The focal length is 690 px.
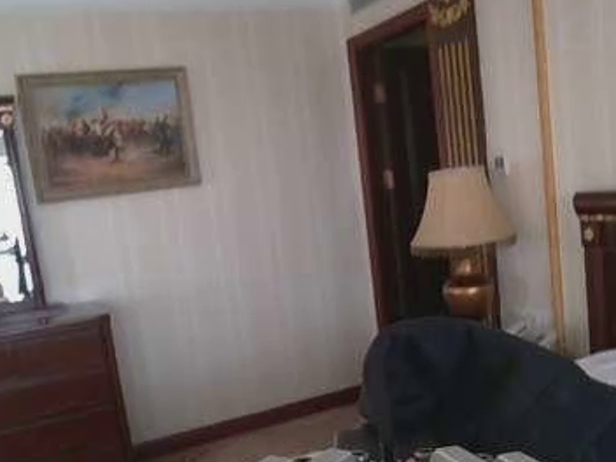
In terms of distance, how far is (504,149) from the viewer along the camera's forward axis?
285.4 cm

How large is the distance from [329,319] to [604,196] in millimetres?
2010

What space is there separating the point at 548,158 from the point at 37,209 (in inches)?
92.24

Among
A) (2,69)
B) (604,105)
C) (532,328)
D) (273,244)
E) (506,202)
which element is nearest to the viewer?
(604,105)

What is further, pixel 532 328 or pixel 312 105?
pixel 312 105

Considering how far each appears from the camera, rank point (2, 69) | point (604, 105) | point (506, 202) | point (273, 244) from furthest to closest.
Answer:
point (273, 244) → point (2, 69) → point (506, 202) → point (604, 105)

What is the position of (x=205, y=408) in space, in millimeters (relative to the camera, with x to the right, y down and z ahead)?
(-553, 967, 3711)

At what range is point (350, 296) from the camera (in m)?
4.057

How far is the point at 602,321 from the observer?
239.2cm

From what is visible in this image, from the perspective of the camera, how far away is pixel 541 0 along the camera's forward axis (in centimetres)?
256.8

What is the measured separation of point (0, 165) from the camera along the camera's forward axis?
3274 millimetres

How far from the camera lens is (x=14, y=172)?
3301mm

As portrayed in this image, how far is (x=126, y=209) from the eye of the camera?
354.8 cm

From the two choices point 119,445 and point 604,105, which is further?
point 119,445

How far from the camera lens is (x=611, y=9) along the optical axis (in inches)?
90.07

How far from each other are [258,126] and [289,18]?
0.628 m

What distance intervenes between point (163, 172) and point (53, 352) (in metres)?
1.101

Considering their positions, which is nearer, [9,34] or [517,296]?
[517,296]

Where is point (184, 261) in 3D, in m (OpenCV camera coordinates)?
(-0.645, 0.167, 3.665)

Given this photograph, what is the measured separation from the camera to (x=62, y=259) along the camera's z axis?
11.229ft

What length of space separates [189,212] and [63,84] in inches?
33.67

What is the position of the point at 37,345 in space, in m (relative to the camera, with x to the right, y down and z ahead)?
(-1.139, 0.488, 2.936)

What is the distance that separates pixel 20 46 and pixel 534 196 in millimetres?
2434
